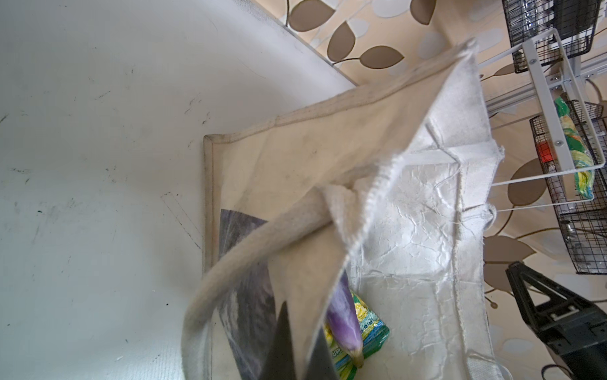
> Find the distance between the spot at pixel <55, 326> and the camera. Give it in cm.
19.6 cm
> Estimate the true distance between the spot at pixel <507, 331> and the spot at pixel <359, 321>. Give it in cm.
67.9 cm
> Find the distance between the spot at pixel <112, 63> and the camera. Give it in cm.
26.2 cm
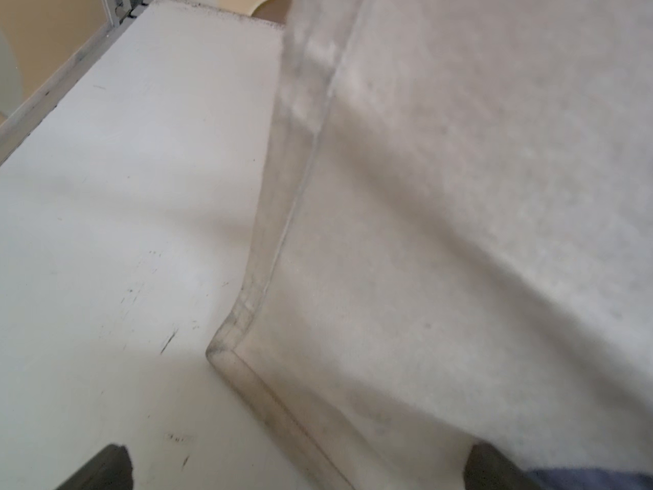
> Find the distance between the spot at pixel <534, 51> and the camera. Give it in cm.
5.6 cm
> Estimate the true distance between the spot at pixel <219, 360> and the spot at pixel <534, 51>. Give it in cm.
16.5 cm
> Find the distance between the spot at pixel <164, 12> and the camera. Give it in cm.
35.7 cm
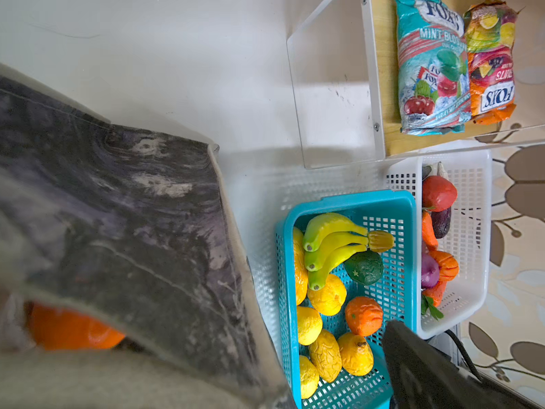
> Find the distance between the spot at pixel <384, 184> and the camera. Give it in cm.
49.2 cm
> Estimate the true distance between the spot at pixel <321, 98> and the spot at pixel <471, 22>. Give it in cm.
21.6 cm
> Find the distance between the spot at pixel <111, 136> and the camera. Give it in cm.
27.6 cm
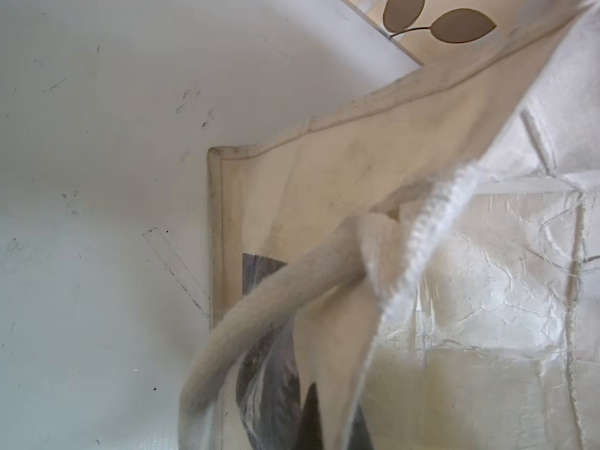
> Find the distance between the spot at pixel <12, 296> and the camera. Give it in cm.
22.8 cm
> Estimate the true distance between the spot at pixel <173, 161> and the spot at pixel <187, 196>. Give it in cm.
3.3 cm
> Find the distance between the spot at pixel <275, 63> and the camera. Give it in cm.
38.6 cm
